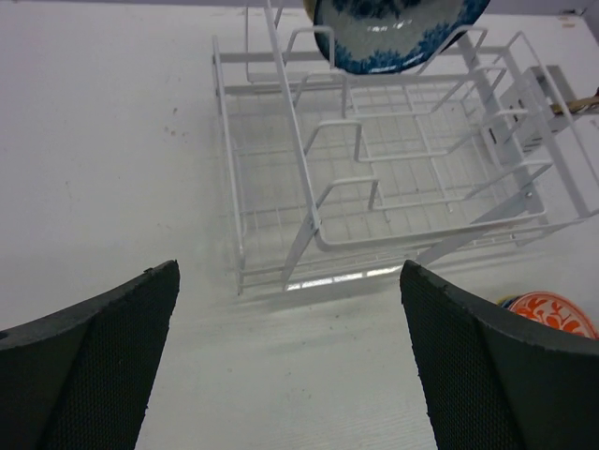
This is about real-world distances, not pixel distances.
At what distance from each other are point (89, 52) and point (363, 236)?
47.1 cm

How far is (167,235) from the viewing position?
0.439m

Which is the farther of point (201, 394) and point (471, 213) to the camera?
point (471, 213)

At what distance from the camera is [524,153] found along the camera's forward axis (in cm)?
52.2

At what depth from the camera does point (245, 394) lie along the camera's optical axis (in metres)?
0.388

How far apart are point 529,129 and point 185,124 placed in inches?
18.24

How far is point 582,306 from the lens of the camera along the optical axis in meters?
0.489

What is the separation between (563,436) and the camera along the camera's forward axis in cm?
6.2

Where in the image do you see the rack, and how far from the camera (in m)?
(309, 187), 0.215 m

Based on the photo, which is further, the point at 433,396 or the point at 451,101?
the point at 451,101

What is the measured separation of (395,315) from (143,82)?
0.467 m

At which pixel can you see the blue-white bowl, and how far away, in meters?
(393, 33), 0.277 meters

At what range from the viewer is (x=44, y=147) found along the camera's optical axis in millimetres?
456

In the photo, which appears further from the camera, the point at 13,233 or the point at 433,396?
the point at 13,233

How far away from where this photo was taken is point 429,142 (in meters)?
0.551

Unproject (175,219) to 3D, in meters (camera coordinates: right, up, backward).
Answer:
(-0.160, 0.010, -0.448)

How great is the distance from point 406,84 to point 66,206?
512mm

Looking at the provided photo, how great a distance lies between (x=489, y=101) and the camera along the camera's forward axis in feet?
1.791

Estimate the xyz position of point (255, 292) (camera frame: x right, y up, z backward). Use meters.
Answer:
(-0.059, -0.076, -0.430)
